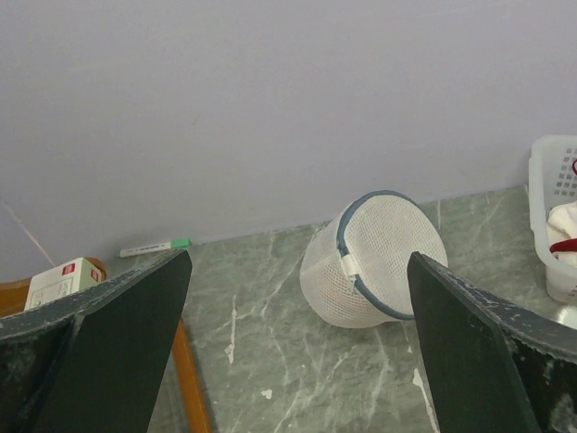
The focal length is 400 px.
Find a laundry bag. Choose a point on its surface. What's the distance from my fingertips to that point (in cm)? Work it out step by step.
Where the fingertips would meet: pixel (297, 260), depth: about 14.9 cm
Laundry bag: pixel (357, 256), depth: about 44.2 cm
Ahead = object depth - fingertip depth = 44.2 - 14.9 = 29.3 cm
Right of the fingertips: about 5.4 cm
Down from the fingertips: about 3.0 cm
Distance = sqrt(ahead^2 + right^2 + down^2) = sqrt(29.3^2 + 5.4^2 + 3.0^2) = 29.9 cm
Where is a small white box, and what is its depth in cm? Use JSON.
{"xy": [76, 275], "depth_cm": 38.9}
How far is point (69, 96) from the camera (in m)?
0.499
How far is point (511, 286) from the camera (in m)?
0.538
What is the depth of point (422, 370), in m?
0.472
